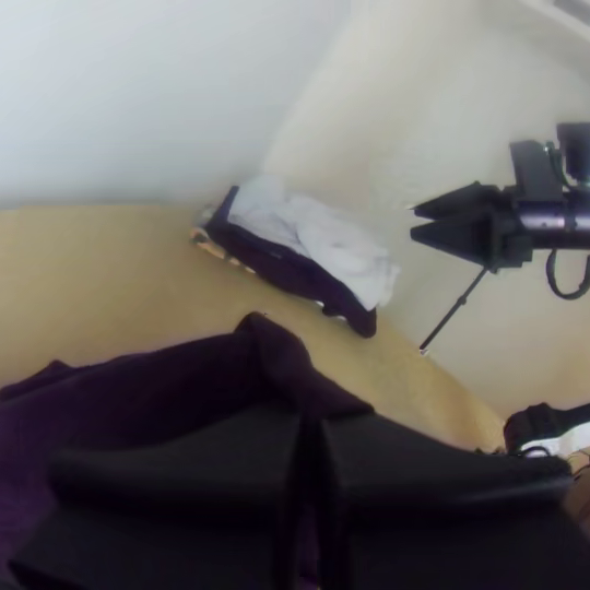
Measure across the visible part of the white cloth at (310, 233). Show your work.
Real span ~ 29.2 cm
Endpoints: (240, 188), (392, 285)
Apparent span = sqrt((392 - 240)**2 + (285 - 188)**2) = 180 px
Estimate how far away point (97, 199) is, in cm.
68.6
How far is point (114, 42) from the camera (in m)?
0.466
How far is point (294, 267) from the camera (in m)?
0.561
